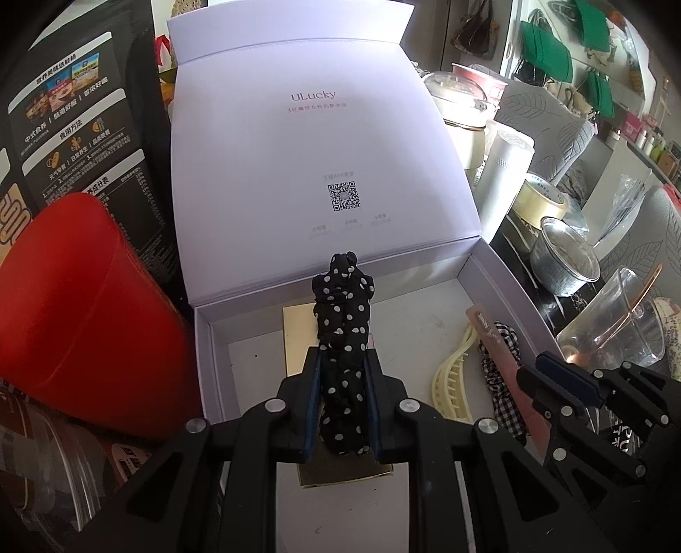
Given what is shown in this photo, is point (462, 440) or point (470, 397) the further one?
point (470, 397)

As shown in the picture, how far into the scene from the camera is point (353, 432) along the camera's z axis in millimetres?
97

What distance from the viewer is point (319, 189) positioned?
160 millimetres

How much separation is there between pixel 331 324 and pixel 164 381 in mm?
95

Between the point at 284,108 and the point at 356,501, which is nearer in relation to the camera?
the point at 356,501

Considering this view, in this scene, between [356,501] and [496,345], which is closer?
[356,501]

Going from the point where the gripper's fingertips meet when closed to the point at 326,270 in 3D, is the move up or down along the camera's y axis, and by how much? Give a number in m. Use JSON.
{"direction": "up", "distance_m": 0.046}

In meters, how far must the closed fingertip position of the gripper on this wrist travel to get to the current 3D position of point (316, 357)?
0.025

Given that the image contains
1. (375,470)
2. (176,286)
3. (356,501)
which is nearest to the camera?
(375,470)

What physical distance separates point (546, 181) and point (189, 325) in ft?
1.683

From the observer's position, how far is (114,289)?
0.252 ft

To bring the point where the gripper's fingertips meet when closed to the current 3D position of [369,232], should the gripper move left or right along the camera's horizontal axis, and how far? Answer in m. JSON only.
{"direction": "right", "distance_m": 0.020}

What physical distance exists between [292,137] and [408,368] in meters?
0.185

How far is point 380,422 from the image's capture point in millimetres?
74

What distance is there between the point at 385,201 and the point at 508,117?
59.6 cm

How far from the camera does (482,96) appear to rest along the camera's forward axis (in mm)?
178

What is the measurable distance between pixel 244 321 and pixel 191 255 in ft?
0.192

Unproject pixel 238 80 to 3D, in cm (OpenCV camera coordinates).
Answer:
(-8.0, -16.6, 14.8)

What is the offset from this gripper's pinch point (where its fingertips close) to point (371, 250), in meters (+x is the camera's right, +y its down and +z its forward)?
(0.021, -0.059, 0.036)

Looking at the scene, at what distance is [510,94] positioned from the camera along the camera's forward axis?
0.419 metres

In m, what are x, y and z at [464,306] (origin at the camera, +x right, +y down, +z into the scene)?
(0.112, 0.017, 0.215)

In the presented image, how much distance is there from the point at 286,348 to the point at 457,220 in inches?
6.07

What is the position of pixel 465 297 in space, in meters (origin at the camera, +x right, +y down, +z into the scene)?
(0.116, 0.009, 0.220)

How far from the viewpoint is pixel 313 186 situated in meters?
0.159

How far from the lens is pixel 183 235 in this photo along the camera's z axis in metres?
0.141

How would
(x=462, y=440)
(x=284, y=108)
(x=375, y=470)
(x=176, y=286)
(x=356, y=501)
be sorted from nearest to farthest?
1. (x=462, y=440)
2. (x=375, y=470)
3. (x=356, y=501)
4. (x=284, y=108)
5. (x=176, y=286)

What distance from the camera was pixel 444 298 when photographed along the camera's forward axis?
219 mm
